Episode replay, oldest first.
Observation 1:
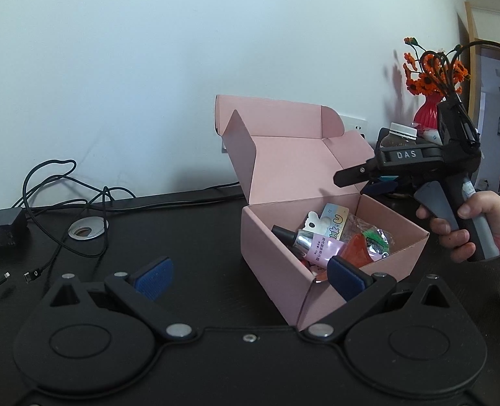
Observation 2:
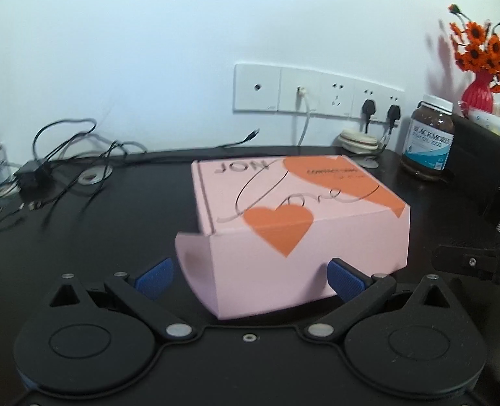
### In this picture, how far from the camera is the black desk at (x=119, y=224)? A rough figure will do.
~23 cm

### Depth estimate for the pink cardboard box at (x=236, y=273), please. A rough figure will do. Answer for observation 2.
~14 cm

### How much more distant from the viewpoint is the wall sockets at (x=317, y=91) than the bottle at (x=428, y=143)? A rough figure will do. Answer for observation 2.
~9 cm

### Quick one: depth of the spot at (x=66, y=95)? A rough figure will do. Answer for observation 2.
~33 cm

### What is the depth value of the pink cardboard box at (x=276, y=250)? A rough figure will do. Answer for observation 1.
~18 cm

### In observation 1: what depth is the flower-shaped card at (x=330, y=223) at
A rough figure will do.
~26 cm

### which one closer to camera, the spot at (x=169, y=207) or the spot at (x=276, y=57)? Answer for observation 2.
The spot at (x=169, y=207)

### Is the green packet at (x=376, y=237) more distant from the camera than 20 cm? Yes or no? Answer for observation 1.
Yes

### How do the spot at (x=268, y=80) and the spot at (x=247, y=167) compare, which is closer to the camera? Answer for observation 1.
The spot at (x=247, y=167)

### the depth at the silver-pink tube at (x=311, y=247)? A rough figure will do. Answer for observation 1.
~22 cm

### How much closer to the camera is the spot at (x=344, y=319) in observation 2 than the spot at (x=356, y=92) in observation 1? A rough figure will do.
49 cm

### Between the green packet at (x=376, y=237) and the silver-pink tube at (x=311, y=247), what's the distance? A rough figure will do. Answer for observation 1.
~9 cm

